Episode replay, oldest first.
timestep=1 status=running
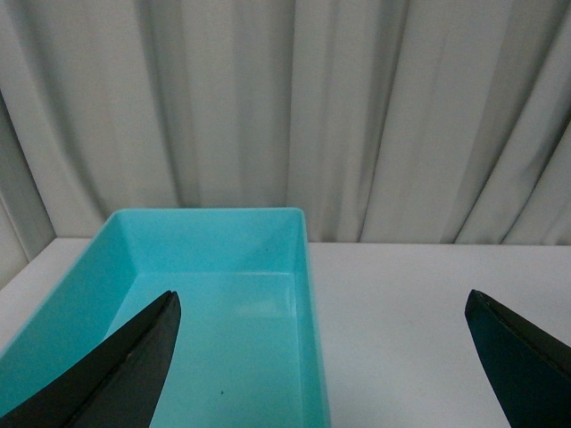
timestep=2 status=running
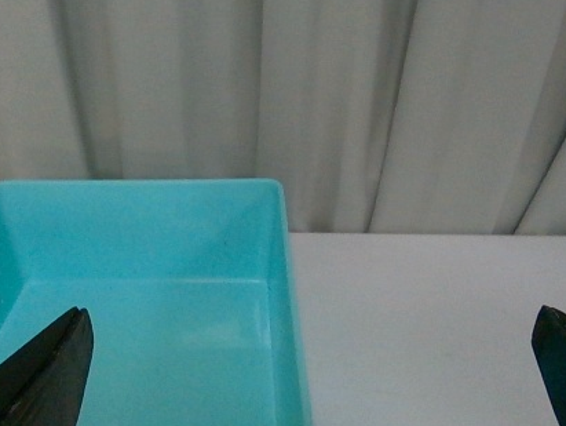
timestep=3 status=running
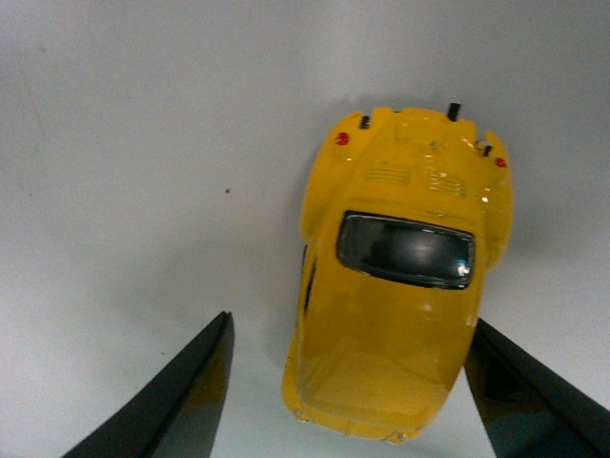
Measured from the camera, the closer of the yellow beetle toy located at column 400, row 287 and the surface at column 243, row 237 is the yellow beetle toy located at column 400, row 287.
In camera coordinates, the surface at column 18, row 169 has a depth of twelve centimetres.
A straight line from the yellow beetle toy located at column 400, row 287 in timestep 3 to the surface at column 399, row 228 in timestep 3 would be one centimetre long.
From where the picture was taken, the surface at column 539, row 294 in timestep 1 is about forty-seven centimetres away.
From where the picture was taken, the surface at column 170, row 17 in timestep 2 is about forty-three centimetres away.
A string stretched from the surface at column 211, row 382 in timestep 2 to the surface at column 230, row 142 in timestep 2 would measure twenty-two centimetres.
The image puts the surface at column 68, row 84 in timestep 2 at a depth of forty-six centimetres.
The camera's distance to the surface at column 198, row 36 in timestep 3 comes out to nine centimetres.
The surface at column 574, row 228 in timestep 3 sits ten centimetres from the camera.
